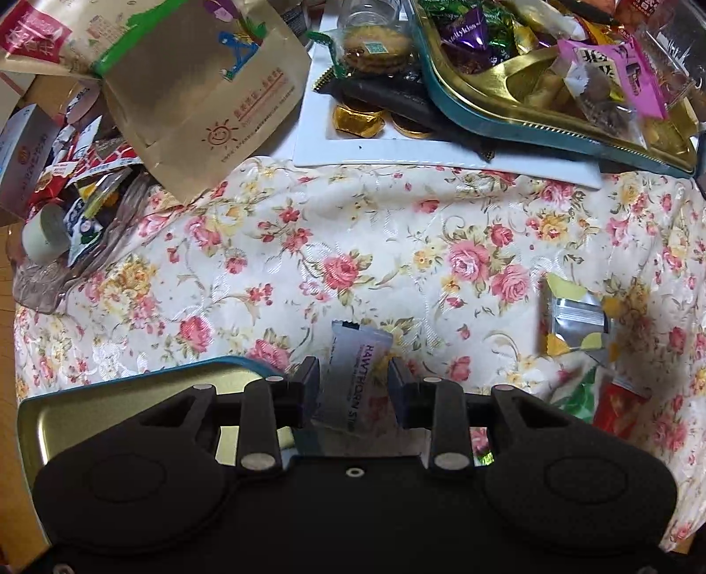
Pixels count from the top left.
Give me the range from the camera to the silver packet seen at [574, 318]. about 167 mm
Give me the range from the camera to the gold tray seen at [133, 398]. about 190 mm
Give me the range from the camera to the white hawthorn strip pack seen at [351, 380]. about 186 mm
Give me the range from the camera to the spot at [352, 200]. about 186 mm
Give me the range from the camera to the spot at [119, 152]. about 183 mm
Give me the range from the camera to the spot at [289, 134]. about 215 mm
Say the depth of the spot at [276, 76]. about 192 mm
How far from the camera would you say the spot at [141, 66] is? about 130 mm
